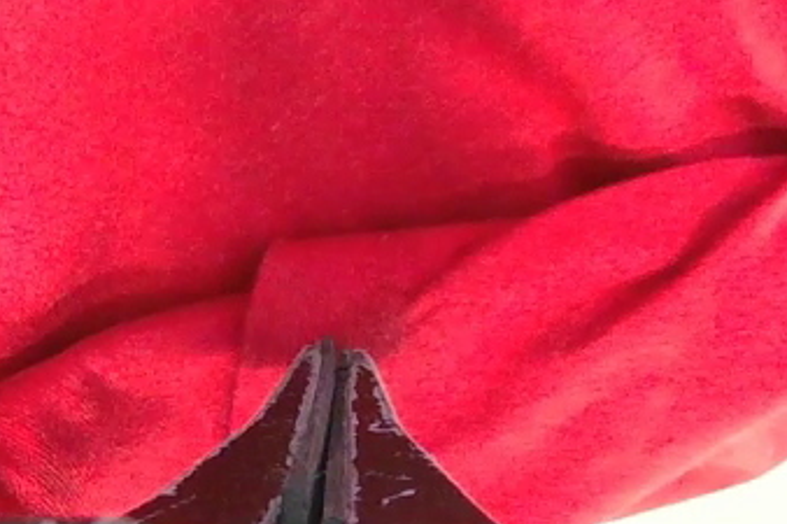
how much do we shift the wrist sideways to center the fingers on the red cloth at (103, 52)
(Unit: mm) Format: JSON Positive means right.
Answer:
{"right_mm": -32}
Along the line the hand is pointing, how far ahead of the fingertips does the red cloth at (103, 52) lie? (Unit: mm) Format: JSON
Answer:
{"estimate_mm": 21}
